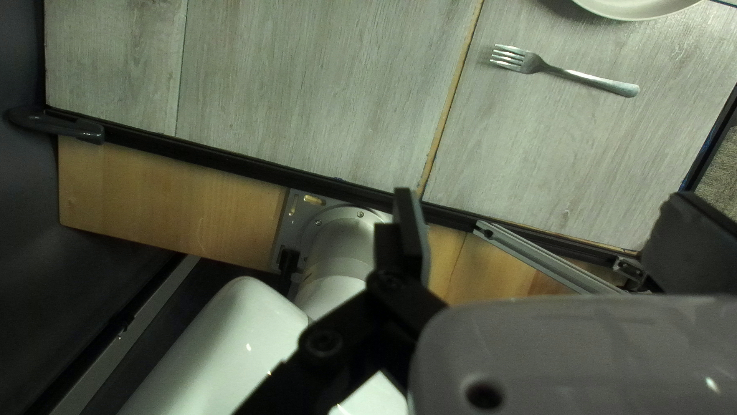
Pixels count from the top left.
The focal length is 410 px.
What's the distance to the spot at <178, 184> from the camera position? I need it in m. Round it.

Maybe 0.53 metres.

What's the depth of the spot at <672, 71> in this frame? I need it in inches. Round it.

Its depth is about 18 inches.

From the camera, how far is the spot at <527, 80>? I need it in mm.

Around 473 millimetres.

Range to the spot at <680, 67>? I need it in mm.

Roughly 463 millimetres from the viewpoint.

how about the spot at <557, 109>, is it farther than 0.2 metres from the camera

Yep.

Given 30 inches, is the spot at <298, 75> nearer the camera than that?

Yep.

